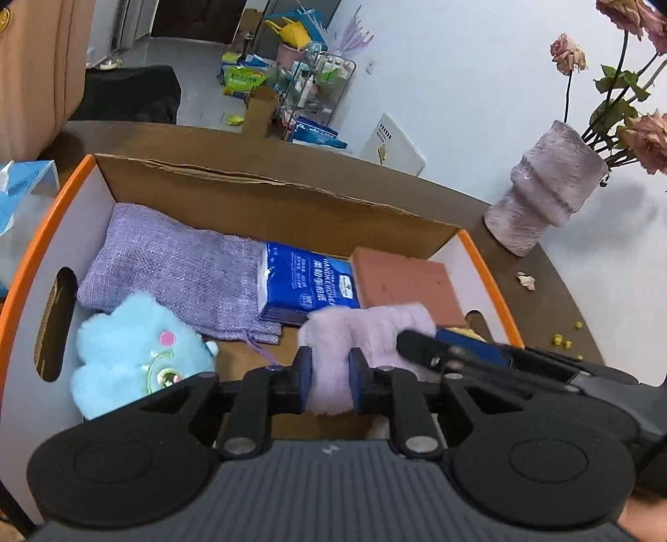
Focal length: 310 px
| pink-brown sponge block pixel | column 404, row 283 |
| viewer distance to the purple knit pouch at pixel column 174, row 266 | 172 mm |
| range to the open cardboard box at pixel column 258, row 208 | 221 mm |
| the blue tissue pack at pixel column 309, row 283 range from camera | 212 mm |
| estimated depth of the spot at pixel column 134, row 300 | 142 mm |
